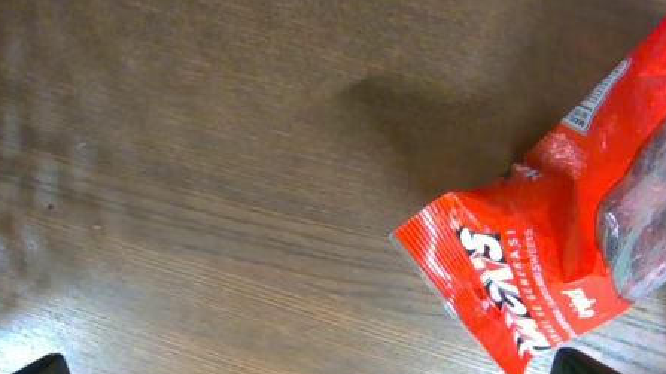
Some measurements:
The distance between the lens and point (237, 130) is 0.245 meters.
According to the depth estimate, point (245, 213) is 0.252 meters from the camera.
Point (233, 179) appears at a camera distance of 0.249 meters.
